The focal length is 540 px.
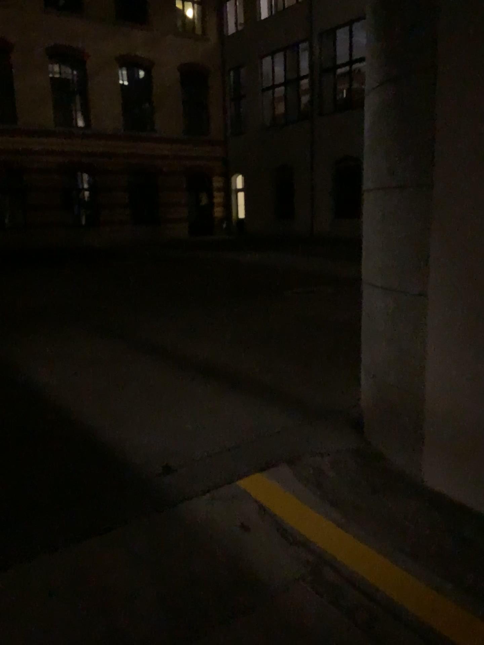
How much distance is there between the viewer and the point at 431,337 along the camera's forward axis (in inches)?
101

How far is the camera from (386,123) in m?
2.68

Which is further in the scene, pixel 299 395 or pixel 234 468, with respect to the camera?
pixel 299 395

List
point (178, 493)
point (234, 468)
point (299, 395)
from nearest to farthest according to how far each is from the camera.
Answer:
1. point (178, 493)
2. point (234, 468)
3. point (299, 395)

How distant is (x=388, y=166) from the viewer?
269 cm

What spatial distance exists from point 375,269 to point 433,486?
1.16 metres

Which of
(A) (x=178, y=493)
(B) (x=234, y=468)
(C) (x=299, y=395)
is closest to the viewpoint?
(A) (x=178, y=493)

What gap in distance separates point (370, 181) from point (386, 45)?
2.14 ft

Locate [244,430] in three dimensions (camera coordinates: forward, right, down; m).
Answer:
(3.44, 0.02, 0.74)

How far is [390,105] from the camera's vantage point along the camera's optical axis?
2.62m

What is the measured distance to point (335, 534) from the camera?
2357 mm

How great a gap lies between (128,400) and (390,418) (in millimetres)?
2075

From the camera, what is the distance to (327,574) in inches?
83.5

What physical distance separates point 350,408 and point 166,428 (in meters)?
1.29

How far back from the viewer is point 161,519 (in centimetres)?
249

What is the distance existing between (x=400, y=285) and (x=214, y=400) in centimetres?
184

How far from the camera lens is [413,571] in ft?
6.95

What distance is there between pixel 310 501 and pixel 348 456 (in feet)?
1.70

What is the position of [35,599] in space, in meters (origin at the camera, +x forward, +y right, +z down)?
(2.01, -0.76, 1.06)

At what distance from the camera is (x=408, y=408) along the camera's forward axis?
2.77 m

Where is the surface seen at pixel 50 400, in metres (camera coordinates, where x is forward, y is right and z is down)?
(4.25, -1.50, 0.67)
